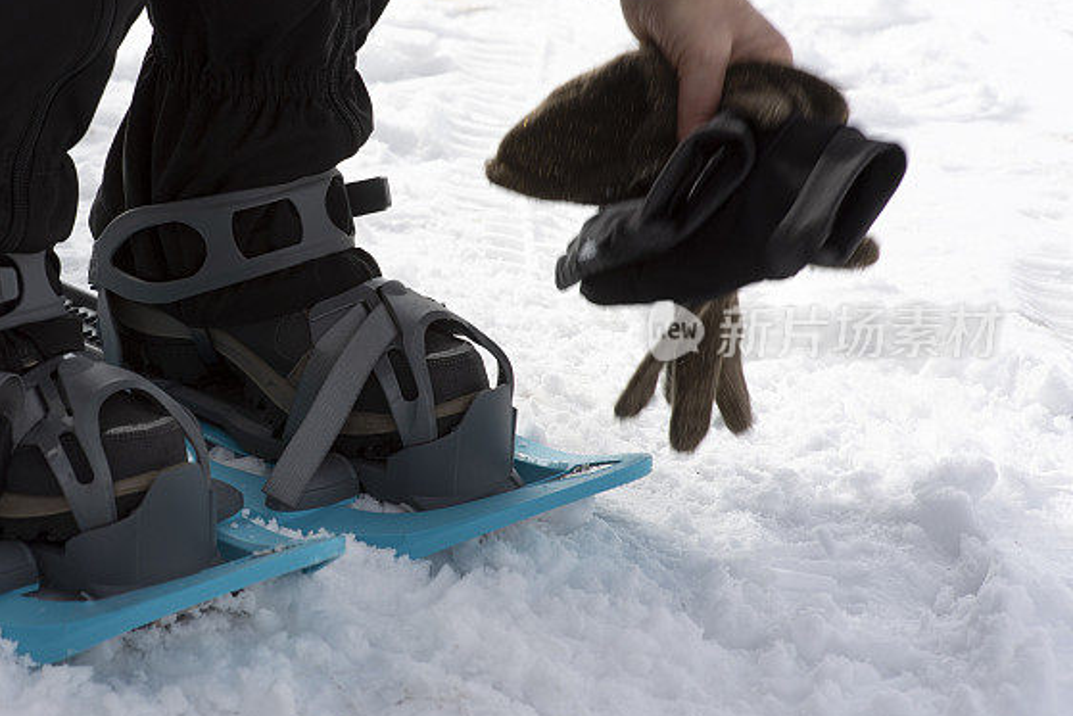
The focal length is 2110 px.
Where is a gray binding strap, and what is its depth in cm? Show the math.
Position in the image: (225, 235)
Opposite edges: (91, 269), (386, 200)
Apparent size = sqrt((386 - 91)^2 + (269 - 200)^2) = 303 px
Physical size: about 18.0 cm
Distance = focal length * physical size / apparent size = 2110 * 18.0 / 303 = 125.3 cm
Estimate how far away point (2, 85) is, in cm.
107.8
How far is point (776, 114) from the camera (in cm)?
101.5
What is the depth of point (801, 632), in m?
1.108
